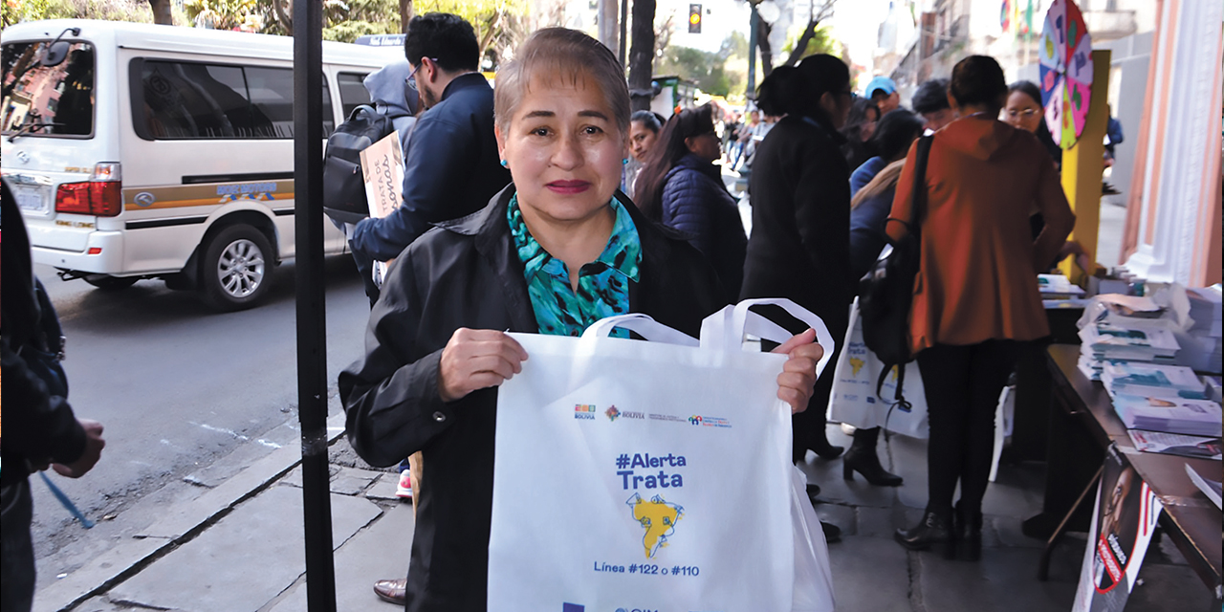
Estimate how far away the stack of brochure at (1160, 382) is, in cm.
278.7
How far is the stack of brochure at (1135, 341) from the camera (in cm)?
308.0
